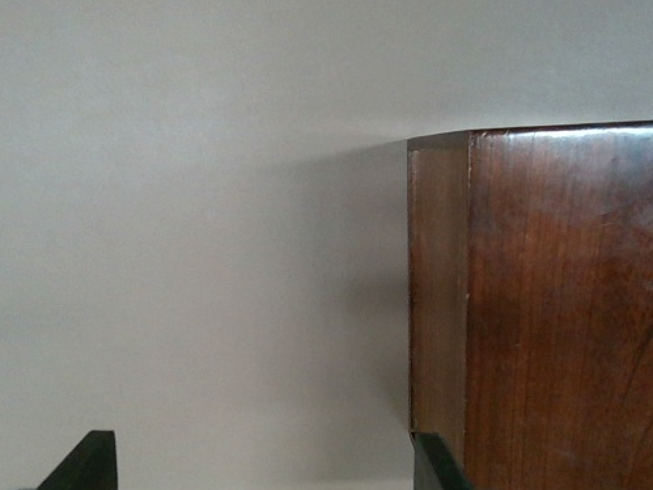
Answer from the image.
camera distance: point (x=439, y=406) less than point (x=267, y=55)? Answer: yes
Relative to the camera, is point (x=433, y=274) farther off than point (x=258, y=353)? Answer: no
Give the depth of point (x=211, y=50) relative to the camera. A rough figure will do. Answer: 528 mm
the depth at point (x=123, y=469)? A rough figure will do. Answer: 606 mm
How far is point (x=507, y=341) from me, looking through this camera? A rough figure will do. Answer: 369 mm
